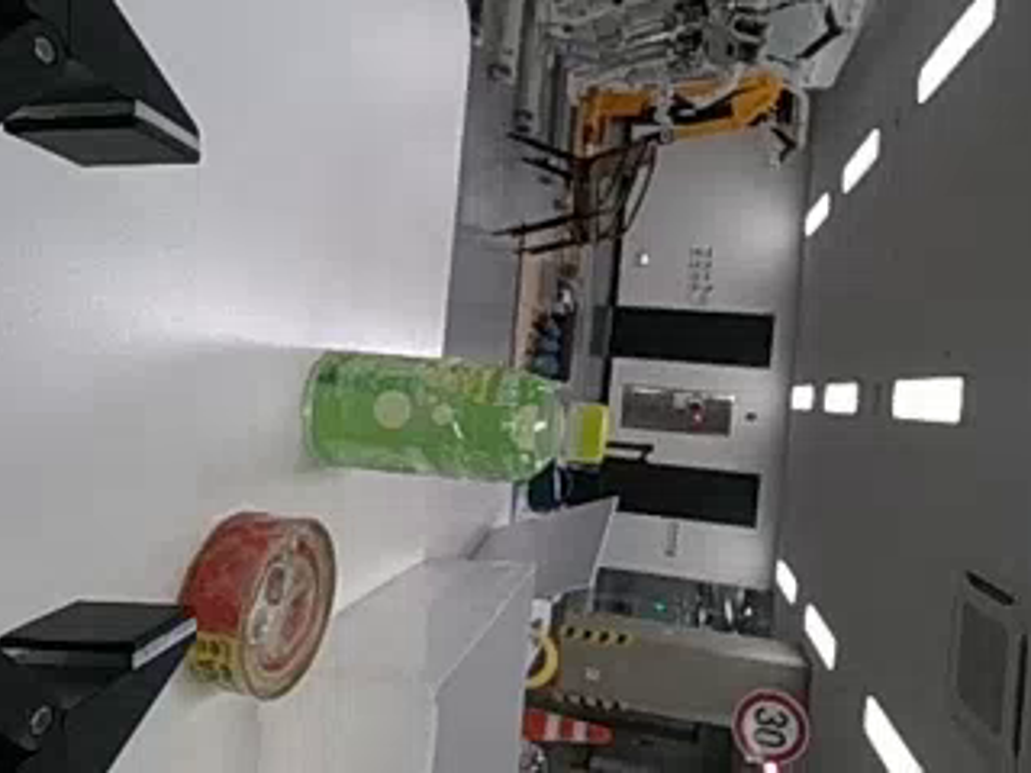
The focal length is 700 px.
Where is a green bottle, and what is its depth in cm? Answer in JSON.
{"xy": [433, 420], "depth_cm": 34.2}
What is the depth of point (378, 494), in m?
0.47
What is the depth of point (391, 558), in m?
0.50
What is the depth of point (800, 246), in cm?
1043.6
